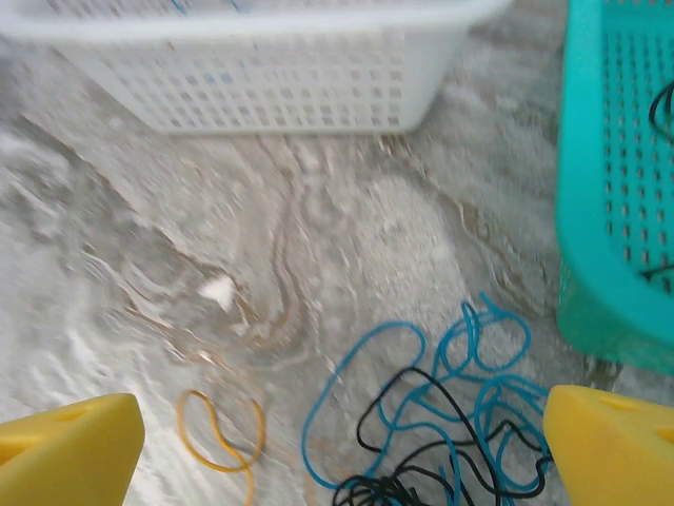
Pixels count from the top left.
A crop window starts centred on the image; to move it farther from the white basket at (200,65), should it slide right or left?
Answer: Right
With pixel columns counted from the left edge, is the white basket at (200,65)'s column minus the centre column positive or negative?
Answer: Negative
